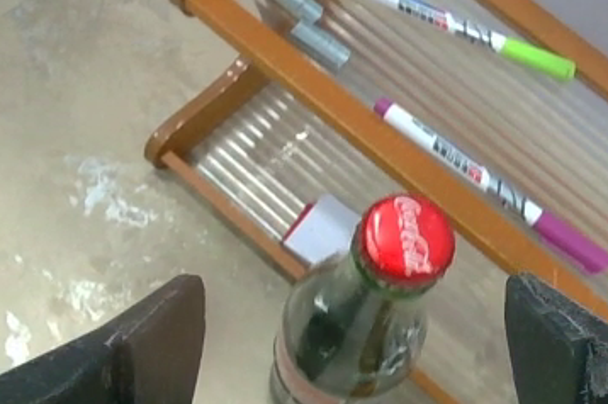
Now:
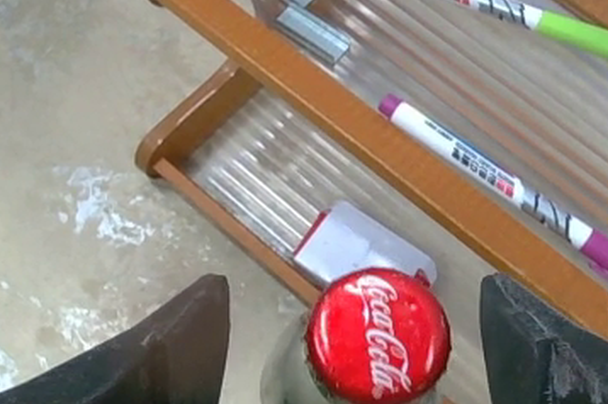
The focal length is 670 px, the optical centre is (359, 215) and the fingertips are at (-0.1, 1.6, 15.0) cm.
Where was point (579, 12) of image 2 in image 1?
[534, 40]
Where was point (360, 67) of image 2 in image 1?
[356, 75]
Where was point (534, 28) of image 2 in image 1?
[498, 51]
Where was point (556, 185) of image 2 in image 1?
[514, 176]
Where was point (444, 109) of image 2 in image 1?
[424, 112]
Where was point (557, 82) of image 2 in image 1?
[516, 95]
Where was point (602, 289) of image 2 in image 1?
[549, 257]
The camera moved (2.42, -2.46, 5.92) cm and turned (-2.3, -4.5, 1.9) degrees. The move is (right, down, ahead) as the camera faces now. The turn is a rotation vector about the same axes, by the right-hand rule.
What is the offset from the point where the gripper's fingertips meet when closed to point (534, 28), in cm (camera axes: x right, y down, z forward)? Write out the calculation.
Same point in image 1: (498, 51)
Lens distortion: small
With the camera's turn undone = (498, 51) rotated by (2.3, 4.5, -1.9) degrees = (550, 13)
Parallax in x = 550 - 534 = 16 px
Pixels from centre = 550 - 359 = 191 px
Depth = (focal length * move right - pixels from centre * move ahead) / parallax = (670 * 2.42 - 191 * 5.92) / 16 = (1621.4 - 1130.72) / 16 = 490.68 / 16 = 30.7 cm
Right of the camera = (x - centre x) * depth / focal length = (534 - 359) * 30.7 / 670 = 8.0 cm
Down from the camera = (y - centre y) * depth / focal length = (28 - 215) * 30.7 / 670 = -8.6 cm
From the fingertips = (right, down, depth) - fingertips = (8.0, -8.6, 30.7) - (-0.1, 1.6, 15.0) = (8.1, -10.2, 15.7) cm
Is that point where the fingertips would close? no
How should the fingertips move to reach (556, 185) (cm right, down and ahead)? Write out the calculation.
Same point in image 1: (514, 176)
Lens distortion: small
With the camera's turn undone = (514, 176) rotated by (2.3, 4.5, -1.9) degrees = (569, 142)
Parallax in y = 142 - 185 = -43 px
Pixels from centre = 142 - 215 = -73 px
Depth = (focal length * move down - pixels from centre * move ahead) / parallax = (670 * (-2.46) - (-73) * 5.92) / (-43) = (-1648.2 - (-432.16)) / (-43) = -1216.04 / (-43) = 28.3 cm
Right of the camera = (x - centre x) * depth / focal length = (556 - 359) * 28.3 / 670 = 8.3 cm
Down from the camera = (y - centre y) * depth / focal length = (185 - 215) * 28.3 / 670 = -1.3 cm
From the fingertips = (right, down, depth) - fingertips = (8.3, -1.3, 28.3) - (-0.1, 1.6, 15.0) = (8.4, -2.9, 13.3) cm
Is that point where the fingertips would close? no
